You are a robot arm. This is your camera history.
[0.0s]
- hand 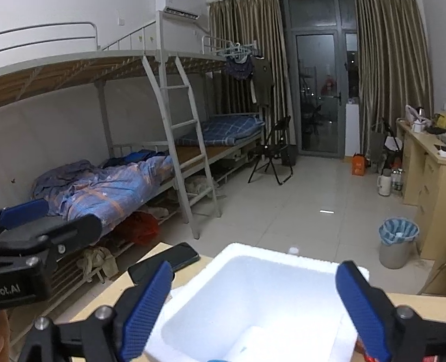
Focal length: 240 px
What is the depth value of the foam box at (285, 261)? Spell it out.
twenty-five centimetres
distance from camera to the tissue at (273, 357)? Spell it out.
twenty-three centimetres
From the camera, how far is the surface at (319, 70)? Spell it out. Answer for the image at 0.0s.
three hundred eleven centimetres
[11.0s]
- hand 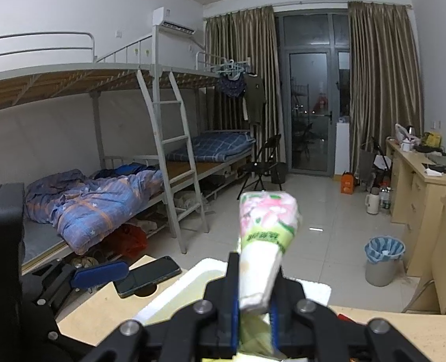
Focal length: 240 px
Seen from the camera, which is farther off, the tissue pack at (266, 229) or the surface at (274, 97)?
the surface at (274, 97)
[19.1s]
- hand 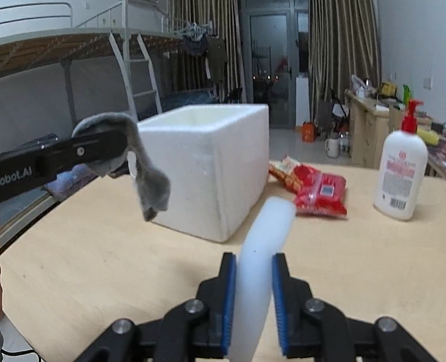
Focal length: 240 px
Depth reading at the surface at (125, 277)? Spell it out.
twenty-eight centimetres
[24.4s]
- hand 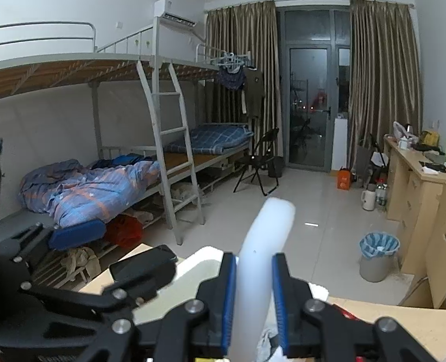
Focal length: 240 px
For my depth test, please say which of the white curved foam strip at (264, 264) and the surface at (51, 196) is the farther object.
the surface at (51, 196)
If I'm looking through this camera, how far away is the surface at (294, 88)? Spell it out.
three hundred forty-one centimetres
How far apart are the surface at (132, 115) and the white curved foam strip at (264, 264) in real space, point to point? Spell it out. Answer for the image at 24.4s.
three hundred four centimetres
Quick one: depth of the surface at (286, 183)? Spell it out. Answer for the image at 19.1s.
forty-five centimetres
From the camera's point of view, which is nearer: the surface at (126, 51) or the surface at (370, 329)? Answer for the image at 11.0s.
the surface at (370, 329)
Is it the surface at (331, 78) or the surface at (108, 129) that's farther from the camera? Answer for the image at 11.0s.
the surface at (331, 78)
